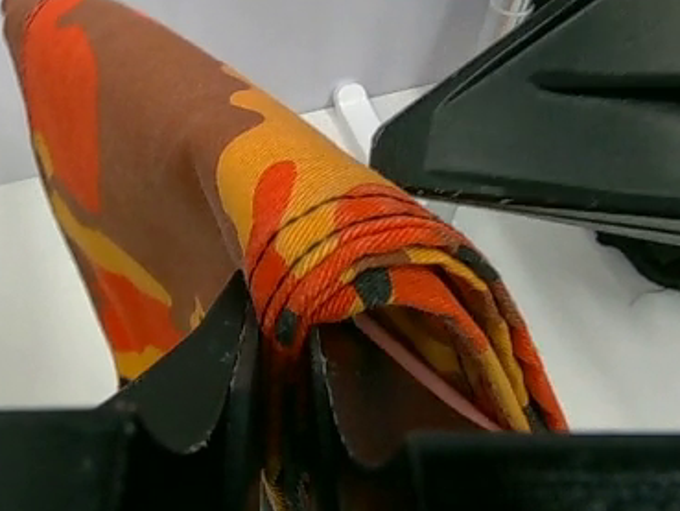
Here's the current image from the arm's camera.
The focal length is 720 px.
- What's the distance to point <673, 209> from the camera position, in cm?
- It's roughly 12.4 centimetres from the lens.
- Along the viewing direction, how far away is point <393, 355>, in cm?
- About 10.1 centimetres.
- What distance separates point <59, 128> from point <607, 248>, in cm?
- About 52.0 centimetres, straight-line.
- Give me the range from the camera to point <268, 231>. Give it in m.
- I'd say 0.110 metres.
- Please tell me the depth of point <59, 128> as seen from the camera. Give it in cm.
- Looks like 19.2 centimetres.
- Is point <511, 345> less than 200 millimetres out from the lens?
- Yep.
